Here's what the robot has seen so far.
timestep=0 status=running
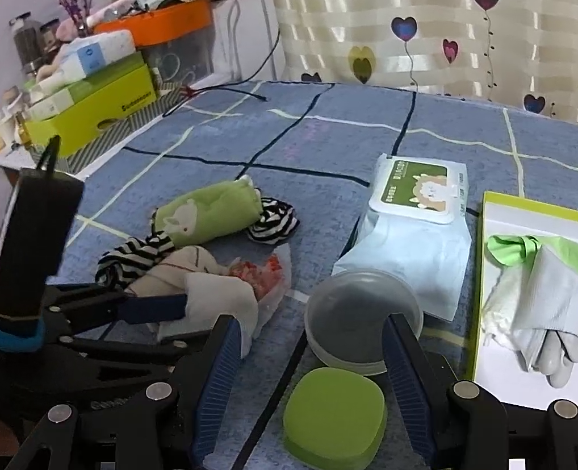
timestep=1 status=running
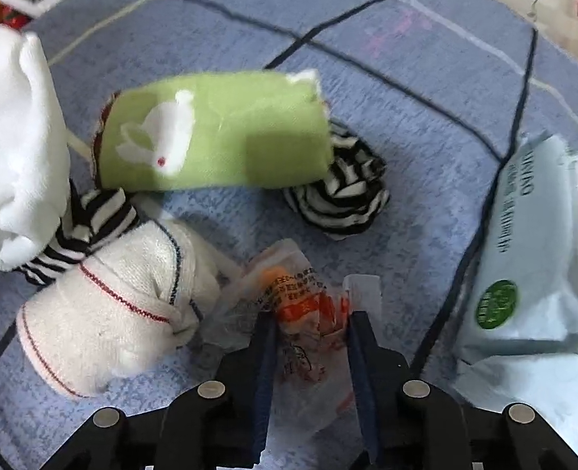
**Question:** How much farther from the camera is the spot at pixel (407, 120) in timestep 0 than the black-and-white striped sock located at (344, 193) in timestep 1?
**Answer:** 0.342 m

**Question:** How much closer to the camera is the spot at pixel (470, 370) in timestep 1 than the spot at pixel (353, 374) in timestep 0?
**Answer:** 0.058 m

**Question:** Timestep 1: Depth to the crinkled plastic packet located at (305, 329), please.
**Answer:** 0.117 m

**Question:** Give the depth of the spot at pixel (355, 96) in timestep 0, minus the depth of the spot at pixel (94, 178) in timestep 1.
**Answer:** 0.420 m

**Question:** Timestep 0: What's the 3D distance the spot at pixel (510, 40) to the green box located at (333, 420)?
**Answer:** 0.674 m

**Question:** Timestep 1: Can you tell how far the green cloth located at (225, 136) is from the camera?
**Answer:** 0.144 m

